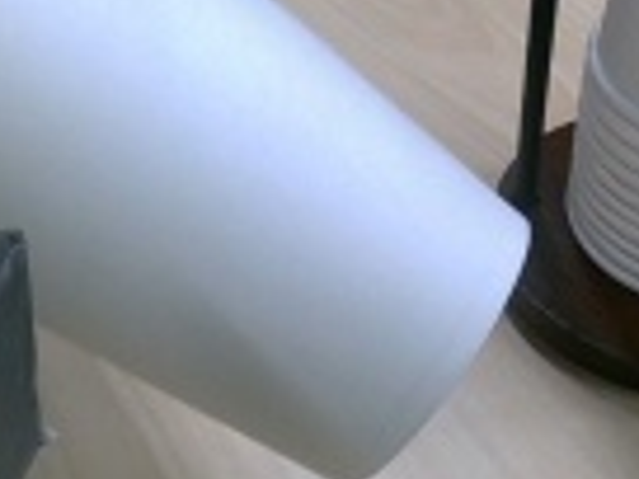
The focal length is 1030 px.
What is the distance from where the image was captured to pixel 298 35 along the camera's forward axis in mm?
161

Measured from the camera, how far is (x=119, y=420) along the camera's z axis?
0.258m

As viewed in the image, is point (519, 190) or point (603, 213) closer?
point (603, 213)

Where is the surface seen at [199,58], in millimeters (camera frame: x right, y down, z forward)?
(-17, -26, 147)

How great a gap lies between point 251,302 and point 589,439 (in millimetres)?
126

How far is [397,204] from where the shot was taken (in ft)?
0.507

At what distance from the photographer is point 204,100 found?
0.479ft

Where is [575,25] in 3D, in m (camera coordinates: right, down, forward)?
(0.094, -0.078, 0.373)

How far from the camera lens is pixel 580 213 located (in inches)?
10.63

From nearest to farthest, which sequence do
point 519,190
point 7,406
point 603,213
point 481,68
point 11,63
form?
point 7,406
point 11,63
point 603,213
point 519,190
point 481,68

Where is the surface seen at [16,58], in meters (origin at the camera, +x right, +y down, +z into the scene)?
(-0.042, -0.025, 0.139)

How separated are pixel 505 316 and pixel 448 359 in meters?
0.123

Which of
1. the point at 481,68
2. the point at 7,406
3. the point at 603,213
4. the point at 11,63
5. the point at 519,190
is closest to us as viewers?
the point at 7,406

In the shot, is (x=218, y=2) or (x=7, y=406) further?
(x=218, y=2)

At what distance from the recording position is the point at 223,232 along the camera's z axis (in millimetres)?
148

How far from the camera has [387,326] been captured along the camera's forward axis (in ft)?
0.501

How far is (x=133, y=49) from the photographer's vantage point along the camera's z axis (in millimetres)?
143

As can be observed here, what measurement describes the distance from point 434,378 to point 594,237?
12.4cm

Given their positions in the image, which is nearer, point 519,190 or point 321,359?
point 321,359

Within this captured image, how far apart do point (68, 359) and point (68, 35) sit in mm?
150

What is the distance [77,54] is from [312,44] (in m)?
0.039

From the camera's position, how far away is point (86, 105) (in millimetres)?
142

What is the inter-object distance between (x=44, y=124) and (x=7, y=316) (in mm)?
61
